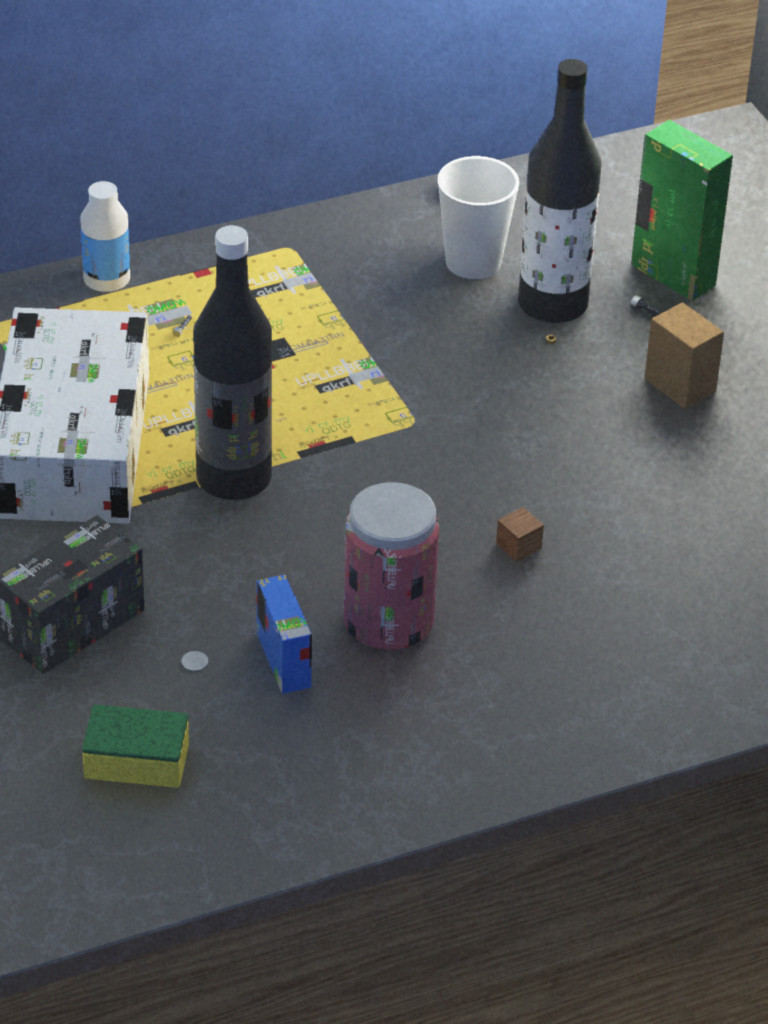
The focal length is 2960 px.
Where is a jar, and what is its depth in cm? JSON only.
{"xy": [390, 566], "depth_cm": 271.8}
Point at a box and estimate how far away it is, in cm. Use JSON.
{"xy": [72, 414], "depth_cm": 290.6}
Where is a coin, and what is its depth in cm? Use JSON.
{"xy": [194, 661], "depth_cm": 277.9}
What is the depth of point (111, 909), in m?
2.560
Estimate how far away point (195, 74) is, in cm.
345.5
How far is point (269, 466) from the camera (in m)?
2.951
